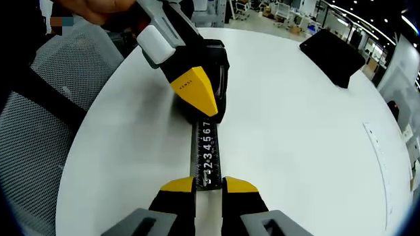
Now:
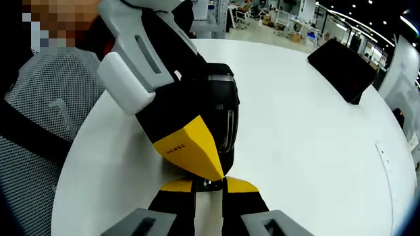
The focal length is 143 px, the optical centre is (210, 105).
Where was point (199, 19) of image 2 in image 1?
[199, 10]
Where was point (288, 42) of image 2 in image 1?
[288, 34]
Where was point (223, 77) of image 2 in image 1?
[217, 46]
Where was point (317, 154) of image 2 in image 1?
[301, 121]
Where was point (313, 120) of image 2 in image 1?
[299, 95]
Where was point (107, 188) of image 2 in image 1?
[119, 145]
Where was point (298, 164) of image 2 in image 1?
[284, 127]
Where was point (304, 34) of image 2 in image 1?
[304, 26]
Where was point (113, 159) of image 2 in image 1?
[126, 121]
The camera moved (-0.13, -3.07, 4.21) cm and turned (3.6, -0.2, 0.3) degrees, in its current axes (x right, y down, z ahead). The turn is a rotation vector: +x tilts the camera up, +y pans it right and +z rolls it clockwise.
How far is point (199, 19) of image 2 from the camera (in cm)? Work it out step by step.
In image 1: (199, 10)
Lens distortion: too large to triangulate
Estimated depth: about 97.9 cm
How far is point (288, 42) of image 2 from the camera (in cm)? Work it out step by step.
In image 1: (288, 34)
Lens distortion: too large to triangulate
Estimated depth: about 298.5 cm
